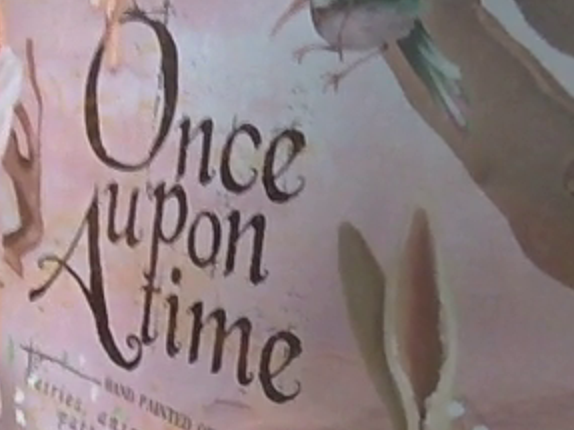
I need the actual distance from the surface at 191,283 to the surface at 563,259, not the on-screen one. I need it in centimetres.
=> 6.3 cm
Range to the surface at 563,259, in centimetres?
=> 8.2 cm
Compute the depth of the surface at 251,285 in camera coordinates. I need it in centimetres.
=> 11.6 cm
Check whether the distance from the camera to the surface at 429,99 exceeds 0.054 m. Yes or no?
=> Yes
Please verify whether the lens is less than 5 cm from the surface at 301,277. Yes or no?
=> No
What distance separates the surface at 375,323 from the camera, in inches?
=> 3.9 in
